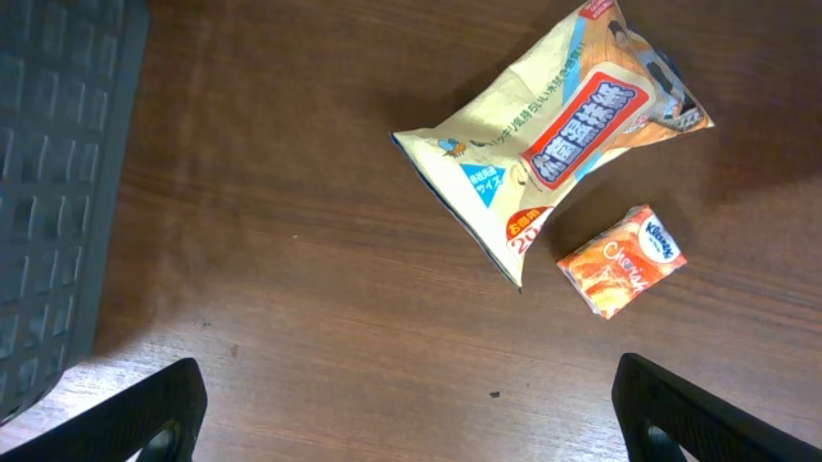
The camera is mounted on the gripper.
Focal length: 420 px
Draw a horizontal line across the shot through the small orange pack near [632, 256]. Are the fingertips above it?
no

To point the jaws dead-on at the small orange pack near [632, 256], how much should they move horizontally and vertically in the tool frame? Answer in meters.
right by 0.158m, down by 0.074m

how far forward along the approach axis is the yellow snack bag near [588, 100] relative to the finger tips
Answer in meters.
0.221m

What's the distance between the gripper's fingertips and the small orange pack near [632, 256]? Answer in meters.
0.257m

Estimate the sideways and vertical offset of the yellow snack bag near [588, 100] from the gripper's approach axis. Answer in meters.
right by 0.120m, up by 0.029m

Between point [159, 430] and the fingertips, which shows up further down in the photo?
point [159, 430]

